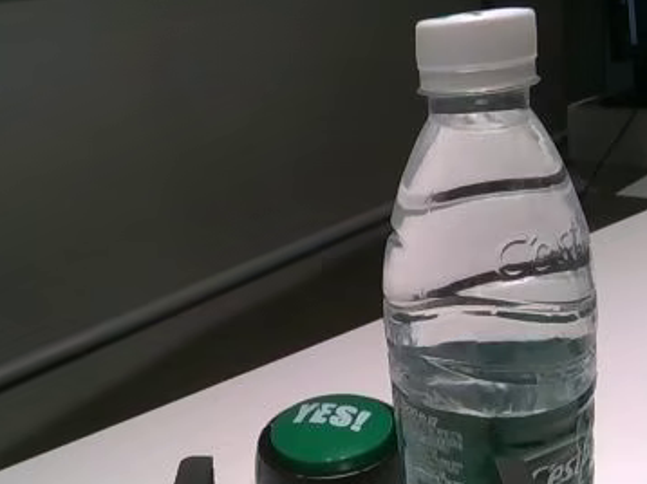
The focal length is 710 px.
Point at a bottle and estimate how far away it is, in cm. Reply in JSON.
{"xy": [488, 288], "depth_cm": 18.8}
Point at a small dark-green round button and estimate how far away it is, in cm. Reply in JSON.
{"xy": [328, 450], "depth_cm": 34.5}
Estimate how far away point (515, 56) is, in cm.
17.9
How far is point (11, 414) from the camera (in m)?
0.92
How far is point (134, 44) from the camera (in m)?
0.92
